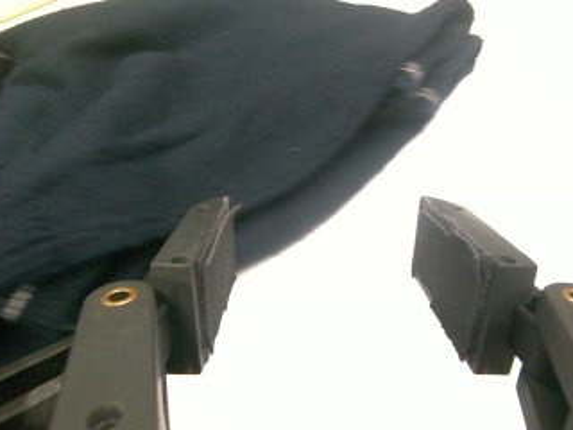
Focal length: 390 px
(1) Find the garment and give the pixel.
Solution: (138,115)
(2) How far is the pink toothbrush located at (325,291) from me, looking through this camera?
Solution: Not in the image
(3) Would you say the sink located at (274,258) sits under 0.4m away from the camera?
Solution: Not in view
